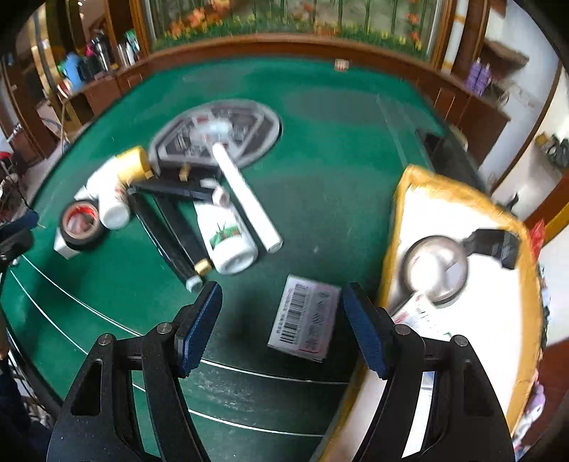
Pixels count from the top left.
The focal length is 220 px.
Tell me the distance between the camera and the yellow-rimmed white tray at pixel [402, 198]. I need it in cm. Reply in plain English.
The depth is 15.1 cm.
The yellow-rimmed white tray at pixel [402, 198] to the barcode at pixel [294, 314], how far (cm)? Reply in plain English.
Estimated: 12.1 cm.
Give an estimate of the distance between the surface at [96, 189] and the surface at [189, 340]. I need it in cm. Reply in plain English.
They're about 24.7 cm apart.
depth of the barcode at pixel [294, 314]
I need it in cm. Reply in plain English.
Around 15.6 cm.
